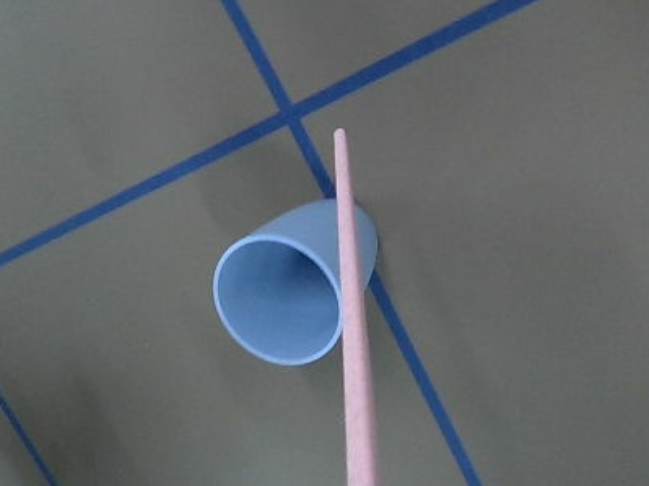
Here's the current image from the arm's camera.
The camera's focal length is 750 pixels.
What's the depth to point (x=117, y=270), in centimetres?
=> Depth: 59 cm.
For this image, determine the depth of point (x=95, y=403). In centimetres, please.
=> Roughly 65 cm from the viewpoint.
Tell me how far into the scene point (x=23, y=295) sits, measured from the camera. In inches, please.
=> It's about 25 in away.
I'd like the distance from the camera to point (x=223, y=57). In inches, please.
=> Its depth is about 19 in.
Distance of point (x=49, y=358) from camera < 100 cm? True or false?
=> true
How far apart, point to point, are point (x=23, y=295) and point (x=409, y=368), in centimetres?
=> ~33 cm
